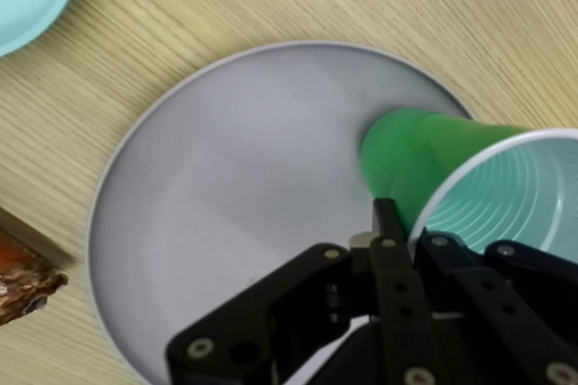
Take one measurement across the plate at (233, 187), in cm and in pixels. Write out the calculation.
True size ≈ 22.6 cm
Edges: (92, 294), (402, 59)
Size in pixels = sqrt((402 - 92)^2 + (294 - 59)^2) = 389 px
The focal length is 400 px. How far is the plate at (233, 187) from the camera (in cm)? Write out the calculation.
Distance = focal length * true size / size in pixels = 400 * 22.6 / 389 = 23.2 cm
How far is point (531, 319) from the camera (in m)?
0.085
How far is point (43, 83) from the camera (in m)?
0.206
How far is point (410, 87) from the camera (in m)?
0.246
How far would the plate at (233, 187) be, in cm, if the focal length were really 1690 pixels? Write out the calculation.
Distance = focal length * true size / size in pixels = 1690 * 22.6 / 389 = 98.2 cm
